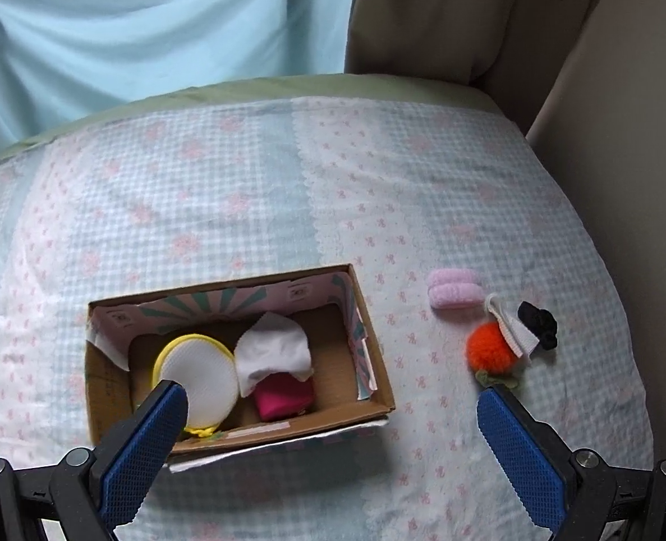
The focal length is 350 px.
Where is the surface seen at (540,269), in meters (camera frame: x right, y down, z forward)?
(0.356, -0.005, 0.519)

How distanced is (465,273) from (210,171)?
0.446 meters

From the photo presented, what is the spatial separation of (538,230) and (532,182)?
0.410ft

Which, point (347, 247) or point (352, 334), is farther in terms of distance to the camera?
point (347, 247)

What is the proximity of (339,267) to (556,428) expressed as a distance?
0.392 metres

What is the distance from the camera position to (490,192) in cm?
58.8

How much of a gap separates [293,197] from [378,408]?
35.5cm

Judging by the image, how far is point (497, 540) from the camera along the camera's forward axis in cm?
31.2

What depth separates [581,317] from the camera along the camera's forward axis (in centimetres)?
48.1

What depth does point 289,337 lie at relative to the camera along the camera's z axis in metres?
0.392

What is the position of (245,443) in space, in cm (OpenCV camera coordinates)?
(-8.2, 16.0, 28.5)

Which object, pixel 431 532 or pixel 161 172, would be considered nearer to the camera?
pixel 431 532

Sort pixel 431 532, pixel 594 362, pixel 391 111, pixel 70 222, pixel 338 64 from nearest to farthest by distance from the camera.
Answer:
pixel 431 532, pixel 594 362, pixel 70 222, pixel 391 111, pixel 338 64

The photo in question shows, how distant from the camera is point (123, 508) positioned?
6.0 cm

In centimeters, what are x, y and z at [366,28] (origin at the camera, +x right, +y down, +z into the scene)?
(7.8, -57.1, 66.9)

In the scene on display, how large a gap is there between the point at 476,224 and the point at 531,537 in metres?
0.506

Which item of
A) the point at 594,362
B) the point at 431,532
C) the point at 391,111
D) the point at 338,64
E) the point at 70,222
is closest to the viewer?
the point at 431,532

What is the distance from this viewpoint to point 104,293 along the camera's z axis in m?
0.438

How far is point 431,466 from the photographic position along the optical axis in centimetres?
36.9

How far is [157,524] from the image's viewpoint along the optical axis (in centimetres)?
29.9

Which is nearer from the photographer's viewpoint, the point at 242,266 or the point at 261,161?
the point at 242,266

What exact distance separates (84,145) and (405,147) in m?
0.681

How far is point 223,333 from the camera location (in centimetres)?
42.7
